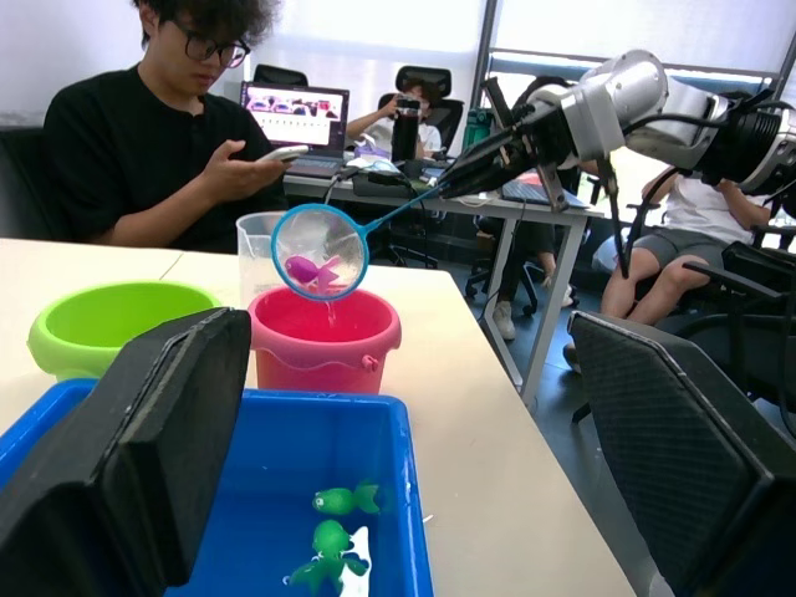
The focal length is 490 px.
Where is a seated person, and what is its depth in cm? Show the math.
Location: (163, 138)
Opposite edges: (44, 126), (260, 126)
Apparent size = 260 - 44 = 216 px
Real size ≈ 41.0 cm
Depth = focal length × real size / apparent size = 490 × 41.0 / 216 = 93.0 cm
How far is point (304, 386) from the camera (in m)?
0.328
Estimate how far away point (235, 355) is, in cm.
9.2
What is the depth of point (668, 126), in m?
0.378
